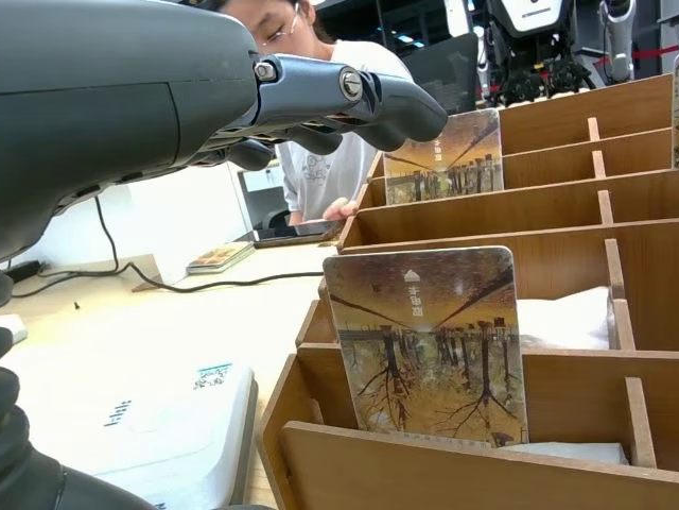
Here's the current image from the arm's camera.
Question: What depth does the camera see the surface at (544, 242) at?
Answer: Approximately 16.4 centimetres.

Question: What depth does the camera see the surface at (321, 485) at?
Answer: Approximately 14.4 centimetres.

Question: What depth does the camera see the surface at (555, 239) at?
Answer: Approximately 16.2 centimetres.

Question: What depth does the camera see the surface at (564, 278) at?
Answer: Approximately 16.6 centimetres.

Question: Length of the straight line joining the surface at (321, 485) and the surface at (564, 278)?
Answer: Approximately 10.9 centimetres.

